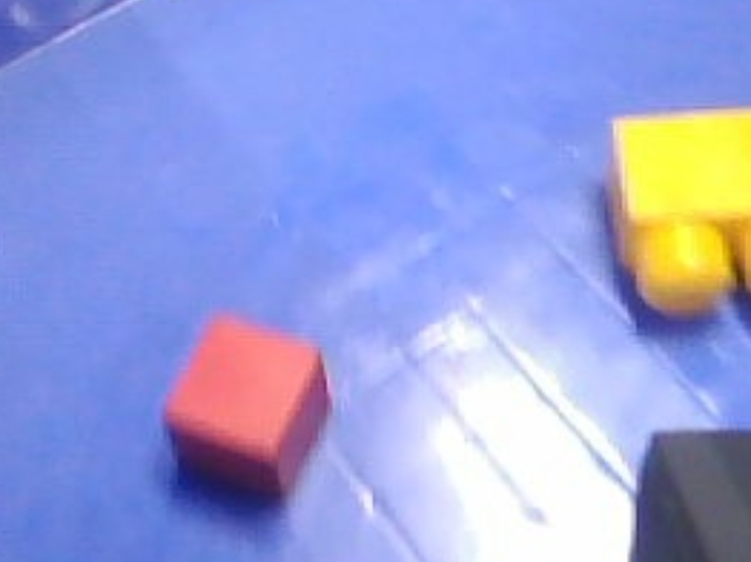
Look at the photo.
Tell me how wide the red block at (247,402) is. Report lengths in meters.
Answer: To fit around the red block at (247,402), the fingers should spread 0.042 meters.
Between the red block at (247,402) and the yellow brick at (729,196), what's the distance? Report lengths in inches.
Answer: In the real scene, the red block at (247,402) and the yellow brick at (729,196) are separated by 5.8 inches, point to point.
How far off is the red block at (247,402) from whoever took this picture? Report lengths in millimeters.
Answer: From the lens, the red block at (247,402) is about 382 millimeters away.
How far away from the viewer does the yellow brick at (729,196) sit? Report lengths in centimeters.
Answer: Relative to the camera, the yellow brick at (729,196) sits at a depth of 40.1 centimeters.
